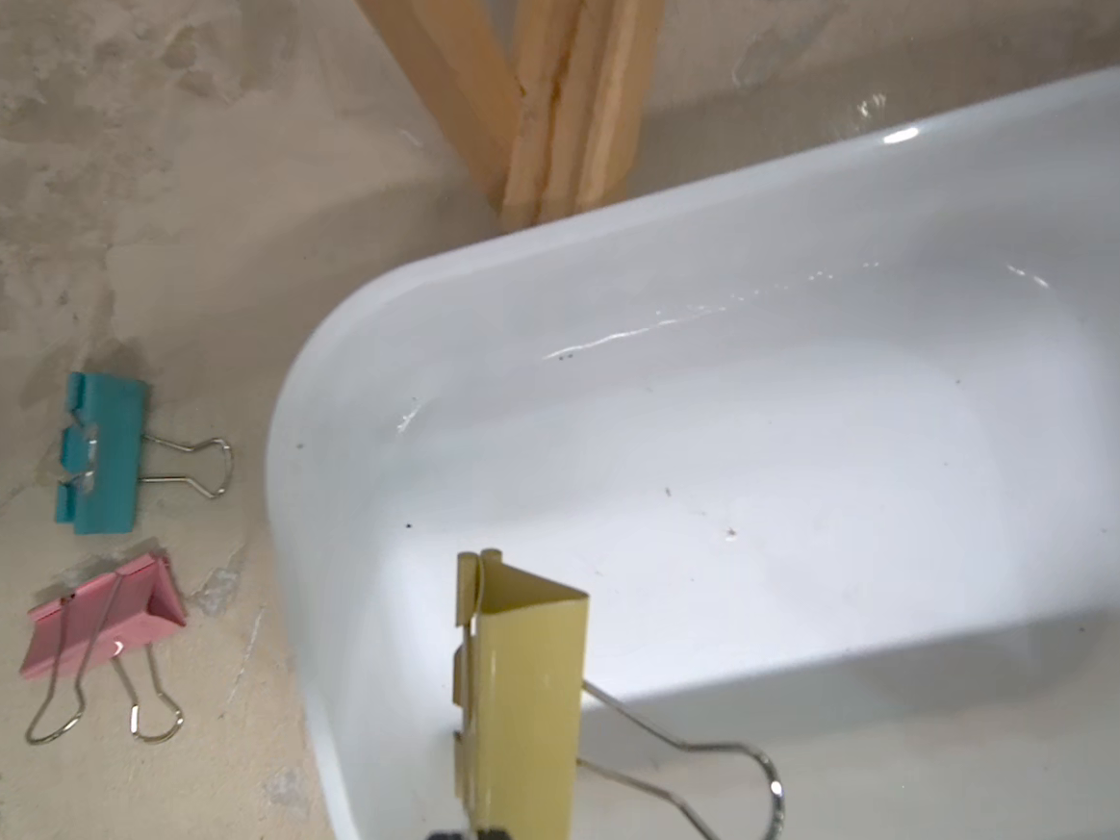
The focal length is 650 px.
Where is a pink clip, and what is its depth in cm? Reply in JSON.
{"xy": [147, 615], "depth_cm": 21.1}
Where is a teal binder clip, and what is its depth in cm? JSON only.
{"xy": [102, 443], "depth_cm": 21.1}
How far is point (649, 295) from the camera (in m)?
0.192
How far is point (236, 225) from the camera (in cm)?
21.7
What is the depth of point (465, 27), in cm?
12.7
